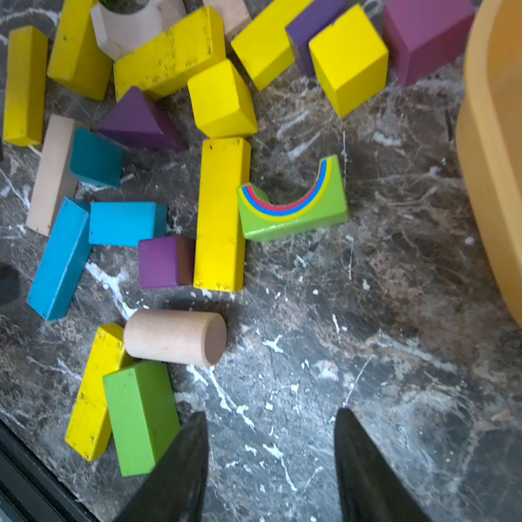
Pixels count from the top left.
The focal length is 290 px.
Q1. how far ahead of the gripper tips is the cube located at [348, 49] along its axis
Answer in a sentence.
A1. Counting only the direction the gripper points, the cube located at [348, 49] is ahead of the jaw tips by 11.4 centimeters.

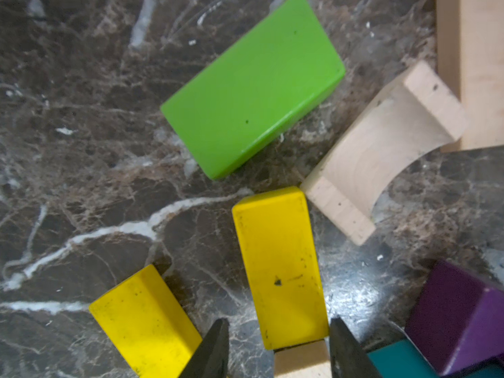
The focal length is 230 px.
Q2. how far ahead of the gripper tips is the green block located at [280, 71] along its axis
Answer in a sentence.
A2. Counting only the direction the gripper points, the green block located at [280, 71] is ahead of the jaw tips by 2.6 centimeters.

